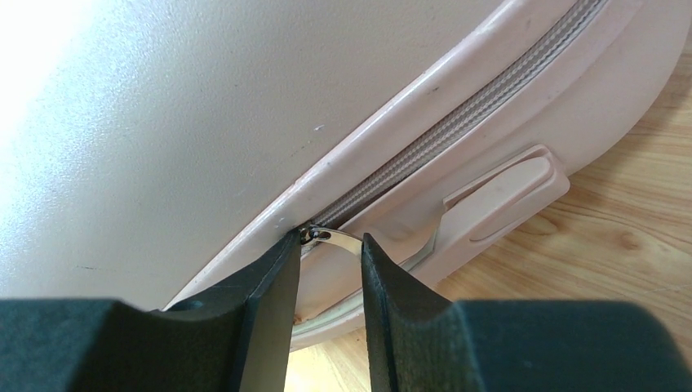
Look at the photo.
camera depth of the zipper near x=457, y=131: 4.4 inches
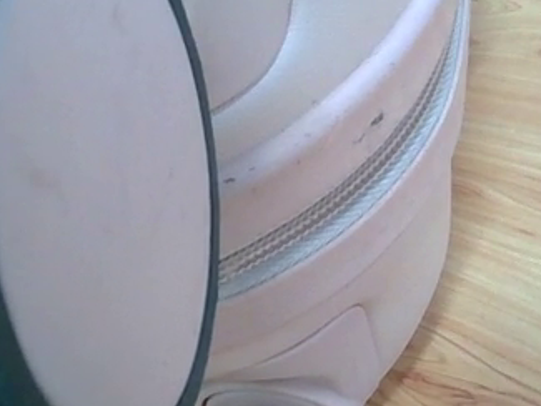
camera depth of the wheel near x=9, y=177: 2.2 inches
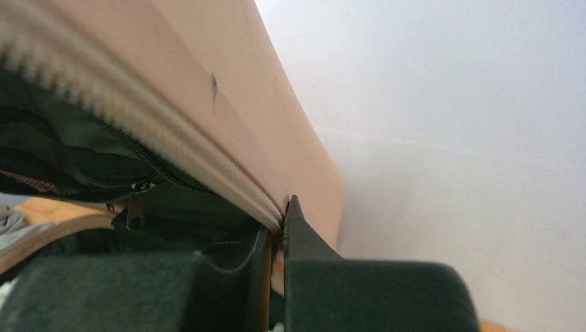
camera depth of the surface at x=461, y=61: 10.0 inches
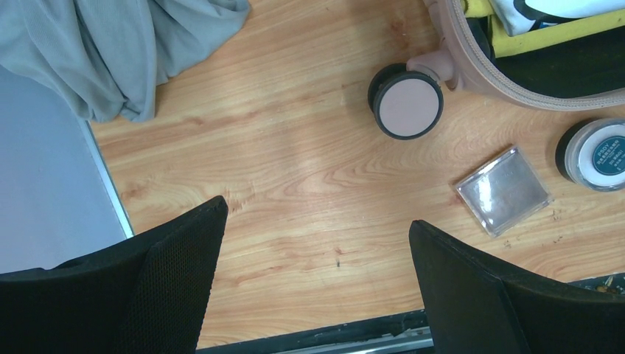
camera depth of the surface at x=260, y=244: 13.6 inches
